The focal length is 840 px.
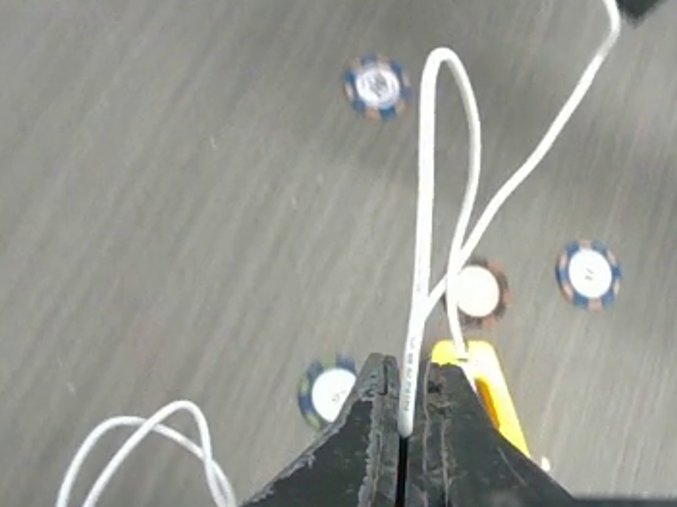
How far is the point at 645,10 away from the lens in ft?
1.170

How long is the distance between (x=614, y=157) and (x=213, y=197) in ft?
0.825

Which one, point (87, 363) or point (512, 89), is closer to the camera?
point (87, 363)

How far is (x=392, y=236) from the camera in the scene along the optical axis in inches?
19.16

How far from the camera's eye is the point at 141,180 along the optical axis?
481 millimetres

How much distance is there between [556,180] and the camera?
0.511m

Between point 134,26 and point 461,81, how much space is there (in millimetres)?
200

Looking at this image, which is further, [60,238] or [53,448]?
[60,238]

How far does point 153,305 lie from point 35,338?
0.197 ft

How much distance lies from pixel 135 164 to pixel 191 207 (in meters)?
0.040

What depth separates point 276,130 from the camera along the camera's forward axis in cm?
50.0

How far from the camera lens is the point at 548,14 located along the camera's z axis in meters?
0.550

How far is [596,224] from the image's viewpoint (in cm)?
50.3

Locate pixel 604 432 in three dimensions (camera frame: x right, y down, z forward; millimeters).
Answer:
(153, 103, 461)

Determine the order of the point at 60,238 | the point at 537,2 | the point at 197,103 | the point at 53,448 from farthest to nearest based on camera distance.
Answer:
the point at 537,2 > the point at 197,103 > the point at 60,238 > the point at 53,448

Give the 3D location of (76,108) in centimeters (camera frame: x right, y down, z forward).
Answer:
(-14.6, -8.1, 49.1)

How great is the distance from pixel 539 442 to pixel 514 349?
5.4 cm

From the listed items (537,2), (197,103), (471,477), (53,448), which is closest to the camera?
(471,477)

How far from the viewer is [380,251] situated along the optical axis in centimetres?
48.3

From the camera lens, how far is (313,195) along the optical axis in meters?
0.489

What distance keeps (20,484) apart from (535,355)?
278 mm

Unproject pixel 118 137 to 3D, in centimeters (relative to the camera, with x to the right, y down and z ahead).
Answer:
(-12.2, -6.5, 48.7)
